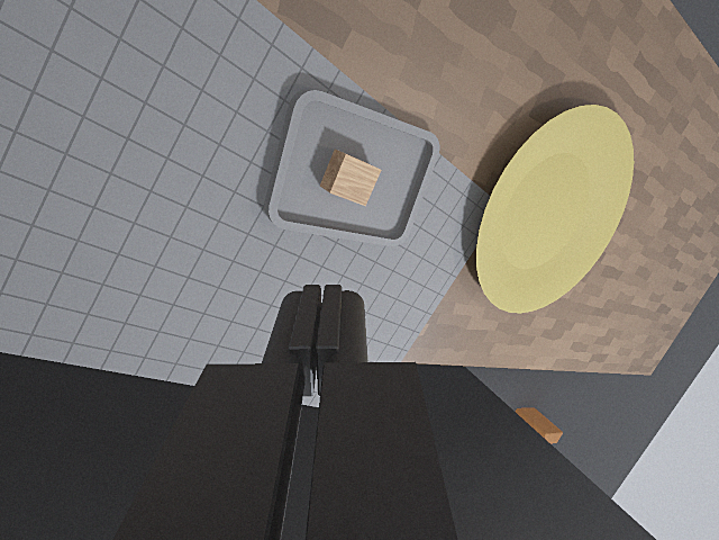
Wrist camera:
In this photo, does the plate near column 555, row 208 lie less than 20 cm from the point the shot was taken from? Return a boolean.

False

is the spot at column 529, row 332 closer than 48 cm to the camera
Return a boolean.

False

How far off is the block near column 349, row 178 from the spot at column 548, row 32?

Estimated: 26.6 cm.

how far away is the block near column 349, row 178 from the camera in this shot

It's roughly 36.2 cm from the lens.

